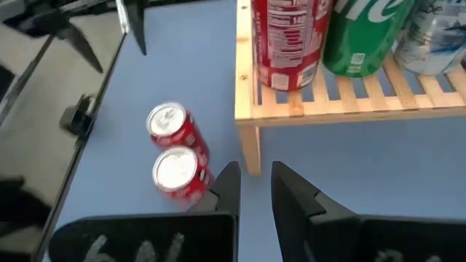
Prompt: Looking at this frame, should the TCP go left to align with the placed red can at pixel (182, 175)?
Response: Yes.

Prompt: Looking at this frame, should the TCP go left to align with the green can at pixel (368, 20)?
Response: No.

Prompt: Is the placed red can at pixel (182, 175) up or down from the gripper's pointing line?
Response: Down.

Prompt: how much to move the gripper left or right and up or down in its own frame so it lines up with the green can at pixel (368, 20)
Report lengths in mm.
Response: 95mm to the right, 74mm up.

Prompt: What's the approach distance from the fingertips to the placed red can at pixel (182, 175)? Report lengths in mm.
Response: 127mm.

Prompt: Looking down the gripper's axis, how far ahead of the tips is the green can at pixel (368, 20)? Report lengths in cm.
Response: 11.1cm.

